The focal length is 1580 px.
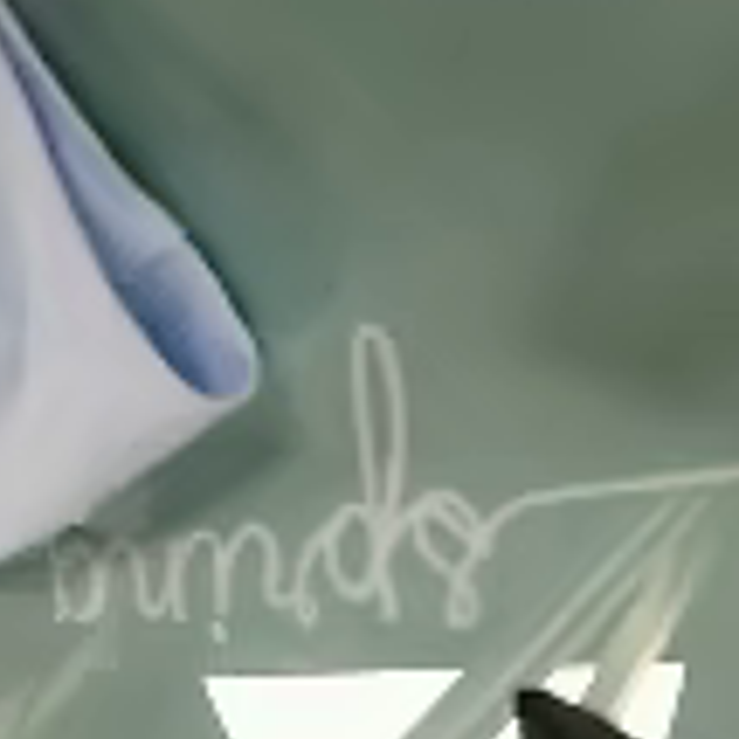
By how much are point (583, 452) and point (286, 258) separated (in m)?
0.048

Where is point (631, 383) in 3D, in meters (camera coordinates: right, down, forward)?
(0.032, 0.002, 0.199)

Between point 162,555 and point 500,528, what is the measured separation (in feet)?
0.231

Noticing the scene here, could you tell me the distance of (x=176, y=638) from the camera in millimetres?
275

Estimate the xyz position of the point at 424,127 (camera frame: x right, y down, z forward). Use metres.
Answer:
(0.007, -0.030, 0.198)

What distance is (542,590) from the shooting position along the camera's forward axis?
0.222 metres

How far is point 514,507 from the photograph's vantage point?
21.8cm

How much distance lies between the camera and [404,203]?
0.205 m

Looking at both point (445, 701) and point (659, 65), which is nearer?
point (659, 65)

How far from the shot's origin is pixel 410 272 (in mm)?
210

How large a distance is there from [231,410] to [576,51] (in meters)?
0.084

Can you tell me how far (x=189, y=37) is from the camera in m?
0.212

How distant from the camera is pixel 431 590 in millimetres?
234

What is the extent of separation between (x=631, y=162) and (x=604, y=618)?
2.62 inches

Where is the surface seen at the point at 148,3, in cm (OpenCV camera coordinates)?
(-3.0, -4.9, 21.3)

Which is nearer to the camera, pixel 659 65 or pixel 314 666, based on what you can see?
pixel 659 65

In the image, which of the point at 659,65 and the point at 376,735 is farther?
the point at 376,735

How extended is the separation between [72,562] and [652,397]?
0.126m

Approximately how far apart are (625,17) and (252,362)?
79 millimetres

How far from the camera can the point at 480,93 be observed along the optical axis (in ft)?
0.629

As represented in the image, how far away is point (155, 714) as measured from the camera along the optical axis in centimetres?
28.8
